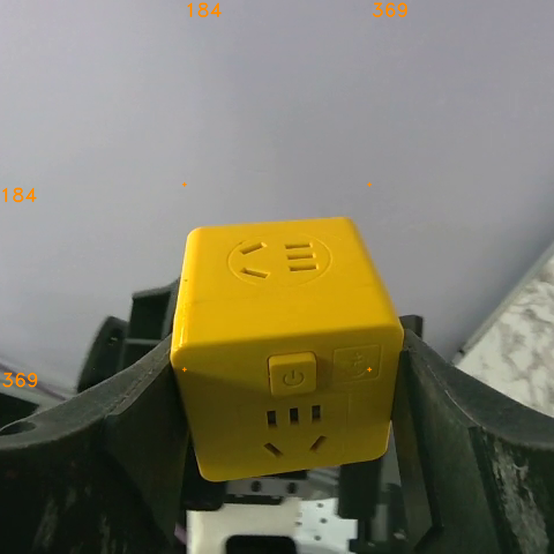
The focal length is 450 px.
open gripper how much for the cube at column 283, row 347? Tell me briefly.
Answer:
Approximately 6.0 cm.
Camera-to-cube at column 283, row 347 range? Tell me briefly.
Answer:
Roughly 11.7 cm.
